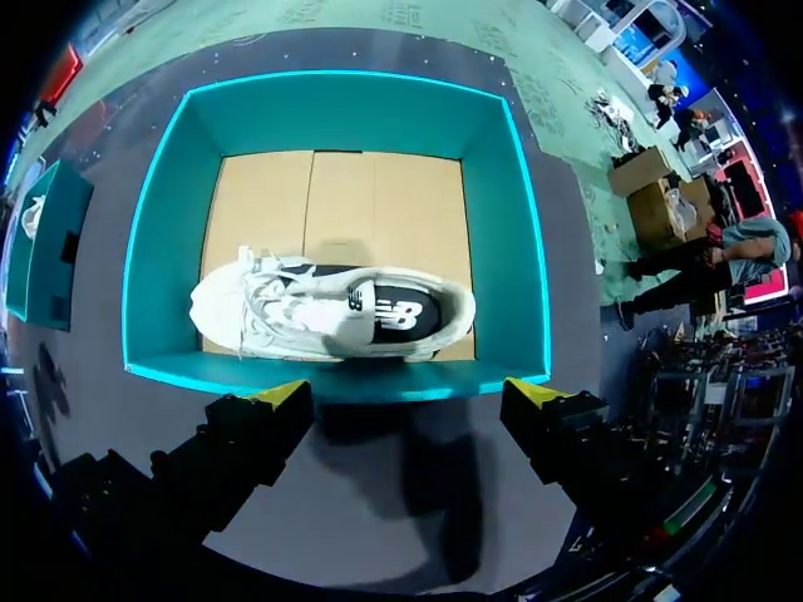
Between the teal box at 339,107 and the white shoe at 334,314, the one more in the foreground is the white shoe.
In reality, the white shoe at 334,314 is 7.8 centimeters wide.
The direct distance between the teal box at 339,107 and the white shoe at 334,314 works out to 22.8 centimeters.
